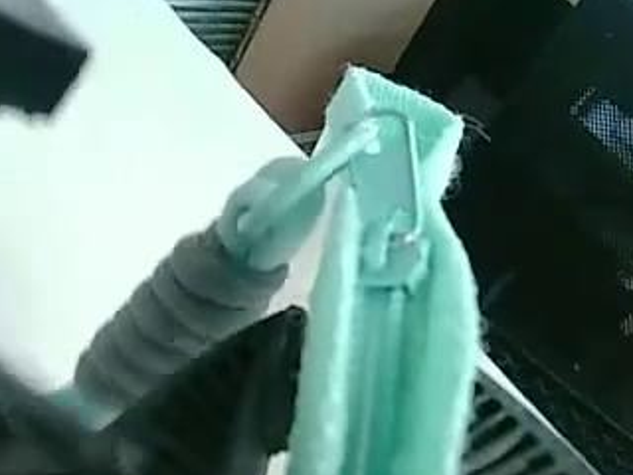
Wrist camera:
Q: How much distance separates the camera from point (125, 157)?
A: 39 centimeters
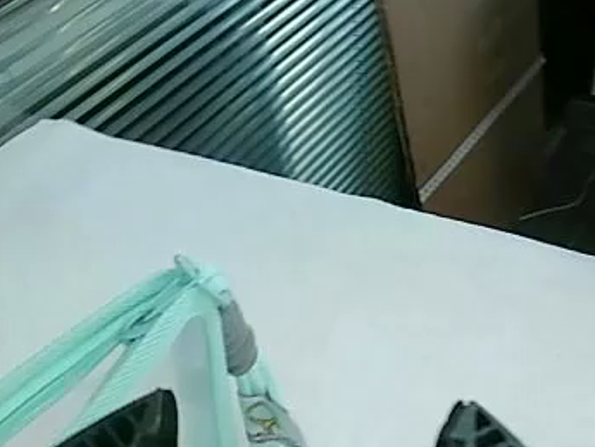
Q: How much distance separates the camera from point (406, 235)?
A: 54 centimeters
